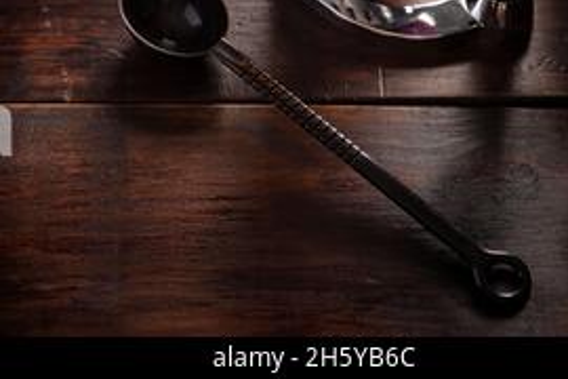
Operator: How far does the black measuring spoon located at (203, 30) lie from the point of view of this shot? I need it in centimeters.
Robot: 91.4 centimeters
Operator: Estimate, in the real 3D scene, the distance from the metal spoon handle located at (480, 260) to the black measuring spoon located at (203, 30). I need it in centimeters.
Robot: 13.7 centimeters
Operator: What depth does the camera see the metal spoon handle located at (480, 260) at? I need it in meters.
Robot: 0.849 meters
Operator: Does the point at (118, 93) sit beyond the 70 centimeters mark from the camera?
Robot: yes
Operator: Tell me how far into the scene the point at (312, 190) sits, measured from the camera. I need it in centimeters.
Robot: 87.7 centimeters
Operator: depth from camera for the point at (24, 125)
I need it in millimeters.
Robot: 895 millimeters
